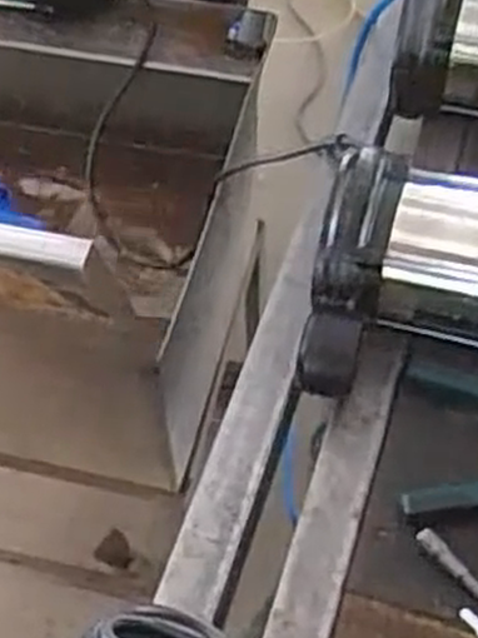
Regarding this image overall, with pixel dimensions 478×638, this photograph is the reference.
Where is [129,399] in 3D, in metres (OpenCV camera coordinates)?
(-0.096, 0.071, 0.836)

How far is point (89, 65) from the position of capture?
1056 millimetres

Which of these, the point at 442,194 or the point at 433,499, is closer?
the point at 433,499

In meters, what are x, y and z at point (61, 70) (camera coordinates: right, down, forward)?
(-0.195, -0.272, 1.072)

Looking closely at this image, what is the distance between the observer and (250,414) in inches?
24.46

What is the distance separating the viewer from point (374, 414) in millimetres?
624

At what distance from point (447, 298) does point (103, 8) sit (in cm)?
60.6

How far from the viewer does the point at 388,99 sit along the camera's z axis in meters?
0.780

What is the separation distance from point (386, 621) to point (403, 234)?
0.239 m

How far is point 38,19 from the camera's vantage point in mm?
1054

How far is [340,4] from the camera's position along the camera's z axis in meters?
2.140

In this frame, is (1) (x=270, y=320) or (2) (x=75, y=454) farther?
(2) (x=75, y=454)

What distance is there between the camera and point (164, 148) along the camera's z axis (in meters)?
1.096

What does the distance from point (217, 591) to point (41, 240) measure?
23.0cm

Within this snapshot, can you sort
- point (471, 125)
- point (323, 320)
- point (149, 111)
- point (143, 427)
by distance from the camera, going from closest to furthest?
point (323, 320) → point (471, 125) → point (143, 427) → point (149, 111)

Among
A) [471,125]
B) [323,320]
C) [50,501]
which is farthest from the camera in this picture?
[50,501]

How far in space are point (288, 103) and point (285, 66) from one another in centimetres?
7.3

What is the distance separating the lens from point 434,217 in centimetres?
61.4

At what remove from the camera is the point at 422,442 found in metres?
0.595

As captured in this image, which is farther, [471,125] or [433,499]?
[471,125]

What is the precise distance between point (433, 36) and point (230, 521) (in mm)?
399

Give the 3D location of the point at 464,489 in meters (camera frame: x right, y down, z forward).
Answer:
(0.134, 0.102, 0.567)

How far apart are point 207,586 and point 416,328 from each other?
0.222 m
